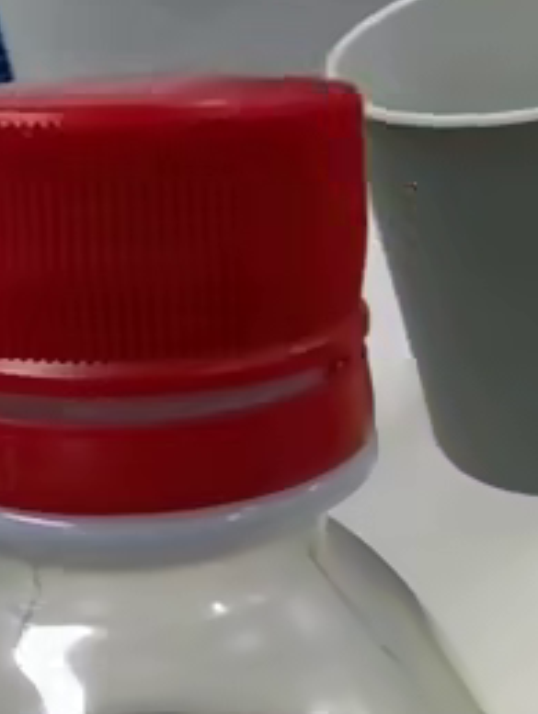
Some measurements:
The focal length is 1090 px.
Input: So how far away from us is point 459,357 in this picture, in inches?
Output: 23.0 inches.
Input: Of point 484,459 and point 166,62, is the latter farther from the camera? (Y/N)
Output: Y.
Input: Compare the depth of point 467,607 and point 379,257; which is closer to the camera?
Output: Point 467,607.
